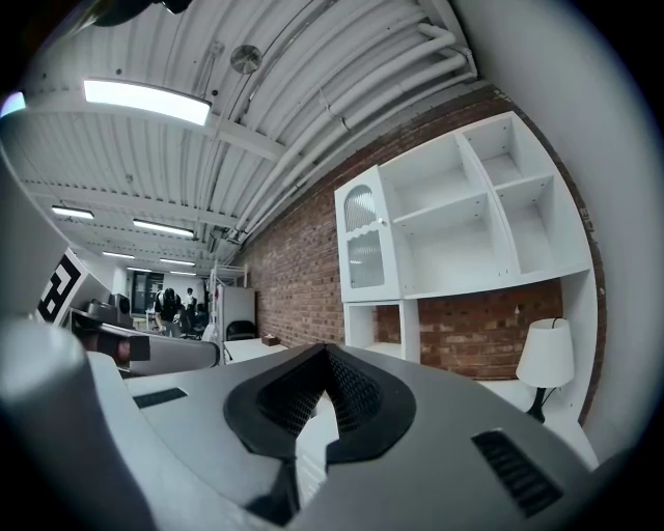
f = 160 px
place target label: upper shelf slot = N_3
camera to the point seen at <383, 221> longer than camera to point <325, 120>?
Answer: Nope.
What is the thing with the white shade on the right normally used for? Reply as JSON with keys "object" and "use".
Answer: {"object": "table lamp", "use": "lighting a room or desk"}
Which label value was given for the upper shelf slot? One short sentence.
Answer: The upper shelf slot's label value is N_3.
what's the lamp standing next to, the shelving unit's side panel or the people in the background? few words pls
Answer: the shelving unit's side panel
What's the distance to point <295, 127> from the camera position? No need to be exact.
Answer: Somewhere near 49 inches.
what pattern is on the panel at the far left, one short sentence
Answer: It has a blocky black and white pattern, like a fiducial marker.
